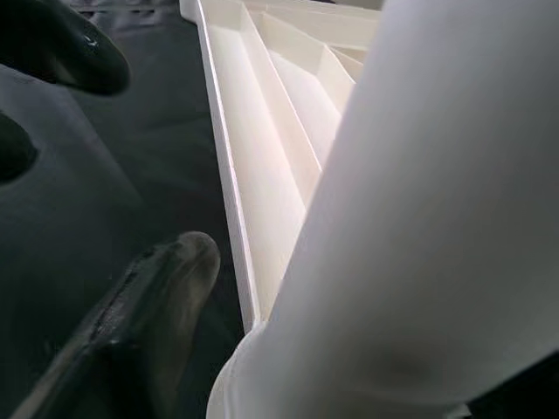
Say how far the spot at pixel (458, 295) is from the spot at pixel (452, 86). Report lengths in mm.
Roughly 53 mm.
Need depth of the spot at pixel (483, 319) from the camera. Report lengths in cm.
Roughly 8.8 cm.
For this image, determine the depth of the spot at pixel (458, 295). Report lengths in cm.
Roughly 9.0 cm.
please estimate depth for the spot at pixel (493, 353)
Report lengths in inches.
Roughly 3.5 in.
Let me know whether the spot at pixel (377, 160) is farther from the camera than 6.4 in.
No.
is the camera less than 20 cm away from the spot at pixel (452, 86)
Yes.
